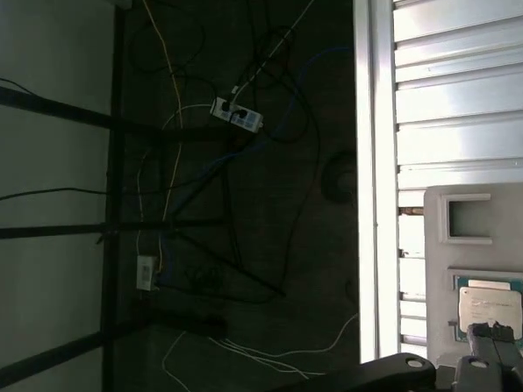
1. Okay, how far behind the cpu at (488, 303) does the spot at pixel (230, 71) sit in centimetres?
The spot at pixel (230, 71) sits deeper in the scene than the cpu at (488, 303), by 96.6cm.
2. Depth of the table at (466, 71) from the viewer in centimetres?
The depth of the table at (466, 71) is 25.9cm.
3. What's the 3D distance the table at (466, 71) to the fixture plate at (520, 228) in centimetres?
The straight-line distance between the table at (466, 71) and the fixture plate at (520, 228) is 12.1cm.
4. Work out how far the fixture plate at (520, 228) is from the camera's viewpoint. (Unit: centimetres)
The fixture plate at (520, 228) is at a depth of 22.8cm.
